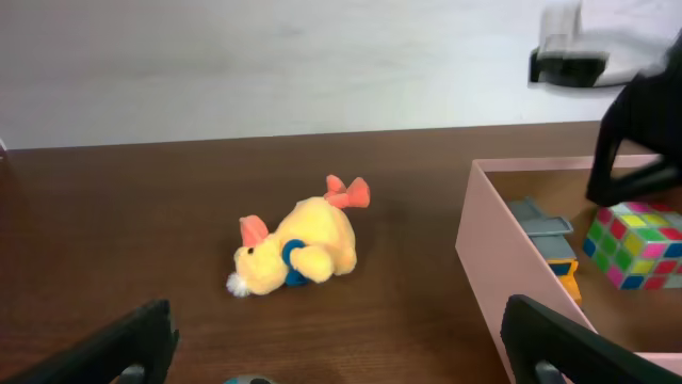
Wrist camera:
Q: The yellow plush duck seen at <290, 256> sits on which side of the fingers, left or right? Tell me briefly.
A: Left!
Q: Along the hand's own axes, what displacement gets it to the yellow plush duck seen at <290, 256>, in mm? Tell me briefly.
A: It's 45 mm left, 107 mm down and 172 mm forward.
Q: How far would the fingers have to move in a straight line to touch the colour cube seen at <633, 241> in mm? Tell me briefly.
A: That's about 317 mm.
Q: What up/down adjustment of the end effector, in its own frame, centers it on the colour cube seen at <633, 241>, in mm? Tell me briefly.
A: The gripper should go 94 mm down.
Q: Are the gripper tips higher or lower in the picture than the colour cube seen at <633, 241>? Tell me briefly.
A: The gripper tips are lower in the picture.
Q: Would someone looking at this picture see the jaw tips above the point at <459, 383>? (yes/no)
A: Yes.
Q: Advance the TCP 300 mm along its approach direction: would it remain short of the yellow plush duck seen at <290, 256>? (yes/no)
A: No.
